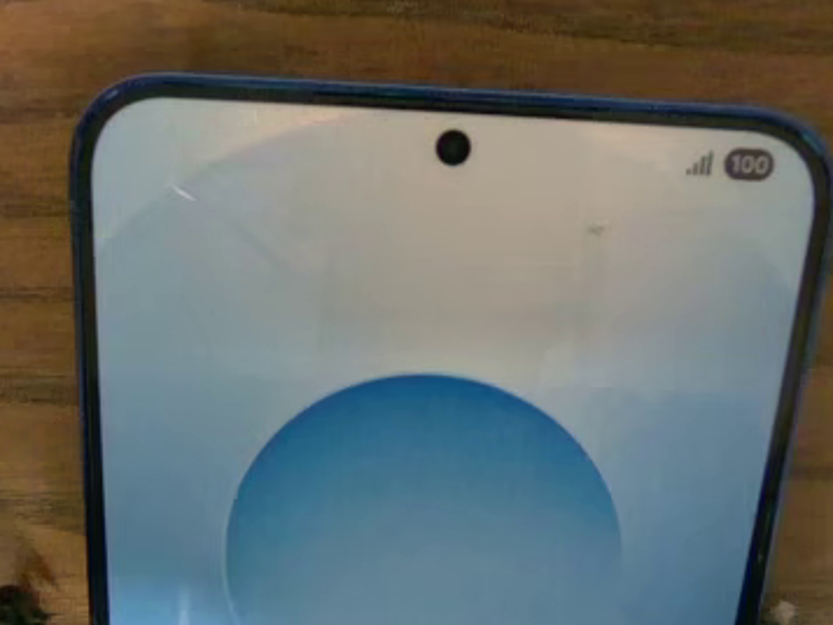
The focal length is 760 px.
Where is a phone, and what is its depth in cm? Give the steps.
Pixel: (446, 299)
Edges: (85, 445), (787, 445)
Span in the image = 787 - 85 = 702 px
Real span ≈ 7.6 cm
Depth = focal length × real span / span in the image = 760 × 7.6 / 702 = 8.2 cm
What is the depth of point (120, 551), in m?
0.084
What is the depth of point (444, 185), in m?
0.074
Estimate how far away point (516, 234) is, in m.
0.075
